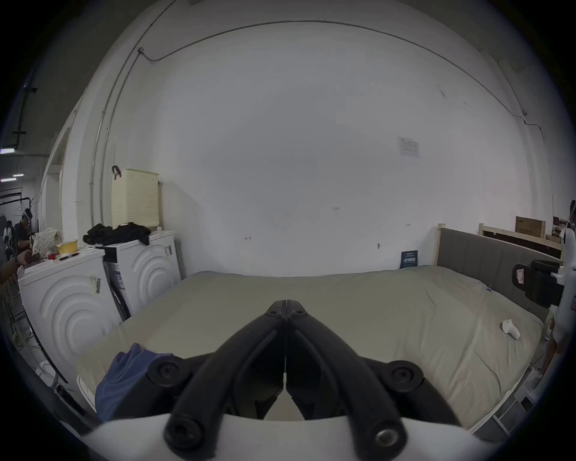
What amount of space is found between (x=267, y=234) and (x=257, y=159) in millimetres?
552

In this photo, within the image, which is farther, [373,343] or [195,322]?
[195,322]

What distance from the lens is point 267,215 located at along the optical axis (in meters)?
1.194

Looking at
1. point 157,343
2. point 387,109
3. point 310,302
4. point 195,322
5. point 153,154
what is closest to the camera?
point 157,343

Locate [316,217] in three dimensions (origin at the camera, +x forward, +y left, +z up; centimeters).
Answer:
(117.6, -19.2, 9.5)

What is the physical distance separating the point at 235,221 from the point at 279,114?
88.2 cm

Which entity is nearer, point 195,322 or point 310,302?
point 195,322

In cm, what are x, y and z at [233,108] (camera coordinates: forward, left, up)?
(109.9, 44.2, 99.3)

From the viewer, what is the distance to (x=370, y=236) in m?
1.167

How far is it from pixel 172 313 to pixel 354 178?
138.0 cm

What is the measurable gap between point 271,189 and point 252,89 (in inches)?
35.53

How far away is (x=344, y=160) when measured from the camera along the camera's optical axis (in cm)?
111.2

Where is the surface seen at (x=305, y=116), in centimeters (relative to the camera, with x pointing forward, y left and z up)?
(108.3, -12.9, 85.9)

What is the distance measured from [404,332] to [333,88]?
1641 millimetres

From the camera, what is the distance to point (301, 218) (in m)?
1.182

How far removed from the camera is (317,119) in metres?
1.081

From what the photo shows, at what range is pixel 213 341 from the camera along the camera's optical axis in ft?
1.654

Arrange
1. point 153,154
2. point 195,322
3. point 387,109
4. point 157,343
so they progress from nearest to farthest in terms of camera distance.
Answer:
point 157,343 → point 195,322 → point 387,109 → point 153,154

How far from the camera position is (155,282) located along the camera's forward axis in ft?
2.886

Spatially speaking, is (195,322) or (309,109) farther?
(309,109)

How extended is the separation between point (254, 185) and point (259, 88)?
847 millimetres

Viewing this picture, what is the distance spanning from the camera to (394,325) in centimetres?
53.3

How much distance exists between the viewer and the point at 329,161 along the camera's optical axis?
1.120 meters
